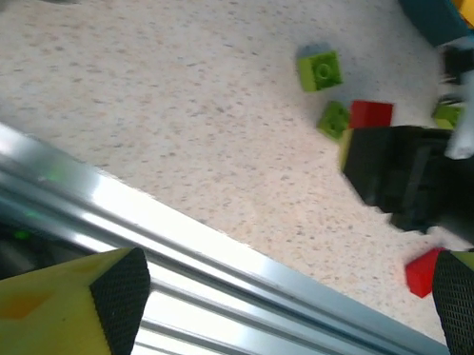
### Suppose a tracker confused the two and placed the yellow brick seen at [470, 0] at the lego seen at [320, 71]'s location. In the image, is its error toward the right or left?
left

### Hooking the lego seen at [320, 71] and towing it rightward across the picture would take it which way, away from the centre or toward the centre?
away from the centre

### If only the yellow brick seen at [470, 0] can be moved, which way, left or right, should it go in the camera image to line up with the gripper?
left

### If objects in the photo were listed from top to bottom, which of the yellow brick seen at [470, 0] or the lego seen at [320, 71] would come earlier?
the yellow brick

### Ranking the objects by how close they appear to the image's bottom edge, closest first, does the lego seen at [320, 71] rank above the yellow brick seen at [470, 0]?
yes

